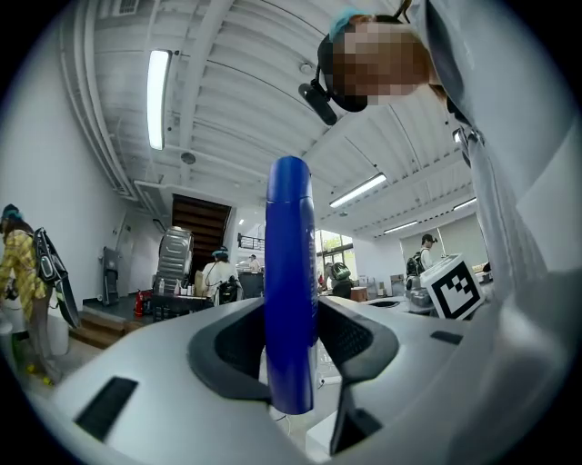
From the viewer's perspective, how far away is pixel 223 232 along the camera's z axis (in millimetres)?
3313

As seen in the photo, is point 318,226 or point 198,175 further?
point 318,226

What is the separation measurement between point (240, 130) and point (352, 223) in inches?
162.77

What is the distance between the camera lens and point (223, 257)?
1647mm

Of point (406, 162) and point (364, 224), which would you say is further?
point (364, 224)

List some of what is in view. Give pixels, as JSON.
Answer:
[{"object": "tall blue bottle", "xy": [289, 299]}]

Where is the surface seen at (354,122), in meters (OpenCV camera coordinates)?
(0.711, -1.244, 1.231)

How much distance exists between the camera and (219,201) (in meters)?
2.571

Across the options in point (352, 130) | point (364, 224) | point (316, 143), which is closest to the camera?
point (352, 130)

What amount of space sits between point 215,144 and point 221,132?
248 millimetres

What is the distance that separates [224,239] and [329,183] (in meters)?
2.774

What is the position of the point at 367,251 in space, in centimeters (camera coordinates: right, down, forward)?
(335.1, 86.8, 553.9)

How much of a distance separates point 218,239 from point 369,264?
5.795 meters

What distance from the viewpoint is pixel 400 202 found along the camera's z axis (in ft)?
10.078

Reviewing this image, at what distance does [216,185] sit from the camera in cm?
246.5

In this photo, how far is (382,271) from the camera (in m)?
4.975

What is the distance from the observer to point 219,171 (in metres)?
2.129

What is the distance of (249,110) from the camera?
1.235 m
